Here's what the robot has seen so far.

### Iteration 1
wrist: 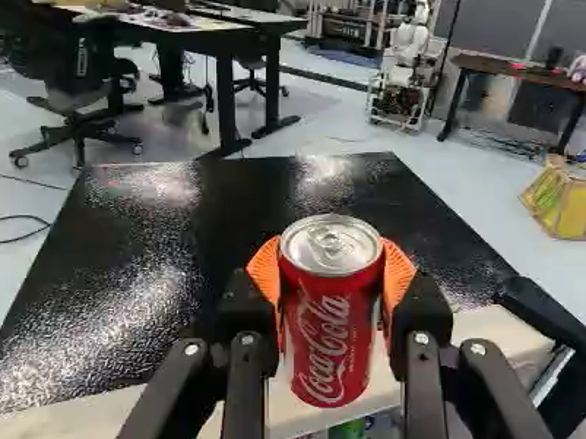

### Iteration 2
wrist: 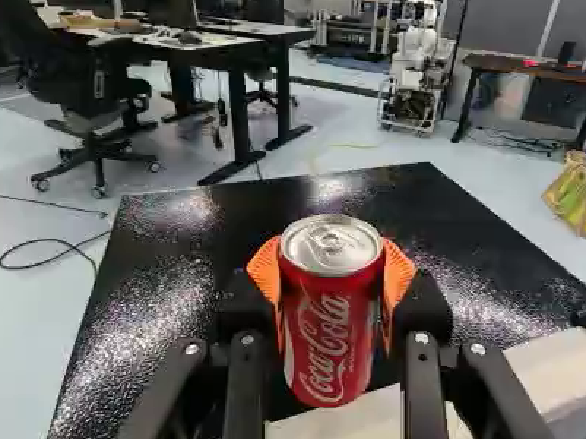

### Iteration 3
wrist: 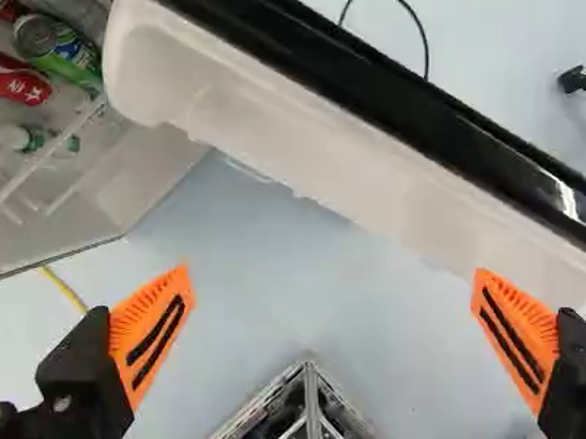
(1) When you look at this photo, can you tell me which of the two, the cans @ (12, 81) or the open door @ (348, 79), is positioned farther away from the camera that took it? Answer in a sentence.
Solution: The cans are further away.
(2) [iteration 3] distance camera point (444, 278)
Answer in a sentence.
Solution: It's about 1026mm away.
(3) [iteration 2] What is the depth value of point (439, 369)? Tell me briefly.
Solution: Roughly 114mm from the viewpoint.
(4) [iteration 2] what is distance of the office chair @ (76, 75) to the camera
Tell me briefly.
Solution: Approximately 1717mm.
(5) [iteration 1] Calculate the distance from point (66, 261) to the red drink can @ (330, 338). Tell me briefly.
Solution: Just about 296mm.
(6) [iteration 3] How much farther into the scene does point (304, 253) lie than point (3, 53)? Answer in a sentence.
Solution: Point (304, 253) is farther by 521mm.
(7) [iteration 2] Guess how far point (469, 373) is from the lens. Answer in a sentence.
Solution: Its depth is about 114mm.
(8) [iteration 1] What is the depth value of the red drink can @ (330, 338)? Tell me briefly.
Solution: Somewhere near 184mm.
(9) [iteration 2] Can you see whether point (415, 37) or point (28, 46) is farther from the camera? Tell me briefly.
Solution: point (415, 37)
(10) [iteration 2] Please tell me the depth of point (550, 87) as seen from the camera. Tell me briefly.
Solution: Maybe 2554mm.
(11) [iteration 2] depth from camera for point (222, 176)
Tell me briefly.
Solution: 2236mm or so.
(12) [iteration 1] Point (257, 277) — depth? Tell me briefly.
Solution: Roughly 165mm from the viewpoint.
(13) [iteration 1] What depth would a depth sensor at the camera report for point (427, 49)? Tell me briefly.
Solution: About 2783mm from the camera.
